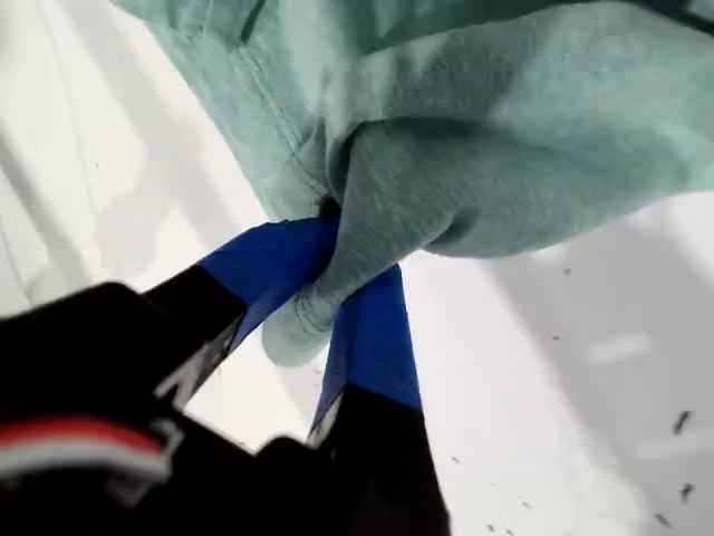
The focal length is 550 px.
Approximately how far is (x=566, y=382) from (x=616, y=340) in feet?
0.087

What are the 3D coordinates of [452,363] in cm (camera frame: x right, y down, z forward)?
(4.2, 4.0, 23.2)

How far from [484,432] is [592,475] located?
0.044 metres

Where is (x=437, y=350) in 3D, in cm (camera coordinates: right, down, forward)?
(3.6, 3.5, 23.3)

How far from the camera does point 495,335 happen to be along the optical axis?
0.706ft

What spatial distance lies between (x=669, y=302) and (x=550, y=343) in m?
0.042

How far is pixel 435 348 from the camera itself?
233 millimetres

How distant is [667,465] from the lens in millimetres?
200

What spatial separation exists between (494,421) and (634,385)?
5.9cm

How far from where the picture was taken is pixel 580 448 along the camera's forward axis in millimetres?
215

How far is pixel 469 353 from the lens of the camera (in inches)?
8.87

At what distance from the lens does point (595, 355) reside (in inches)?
7.79

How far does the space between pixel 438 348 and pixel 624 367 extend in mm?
70

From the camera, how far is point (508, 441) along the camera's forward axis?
0.232 meters

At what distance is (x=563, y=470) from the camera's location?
0.733ft

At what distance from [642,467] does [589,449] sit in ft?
0.060

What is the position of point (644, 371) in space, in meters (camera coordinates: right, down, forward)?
(0.101, 0.036, 0.191)

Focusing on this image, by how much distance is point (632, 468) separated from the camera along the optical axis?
0.682ft
